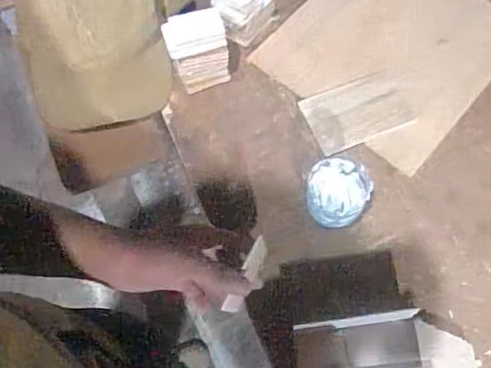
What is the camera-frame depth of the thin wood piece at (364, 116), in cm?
67.4
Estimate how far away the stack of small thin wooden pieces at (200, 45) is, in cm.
65.1
